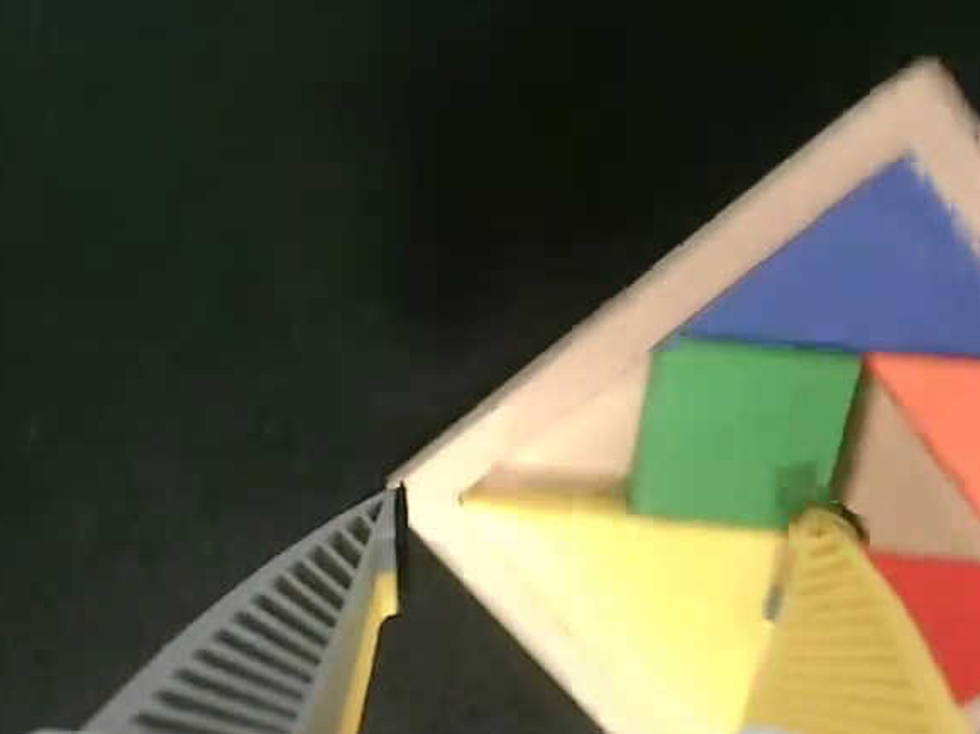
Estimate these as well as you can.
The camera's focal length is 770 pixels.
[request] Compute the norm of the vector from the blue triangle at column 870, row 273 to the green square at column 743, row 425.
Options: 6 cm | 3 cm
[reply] 3 cm
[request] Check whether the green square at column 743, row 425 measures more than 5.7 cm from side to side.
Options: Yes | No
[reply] No
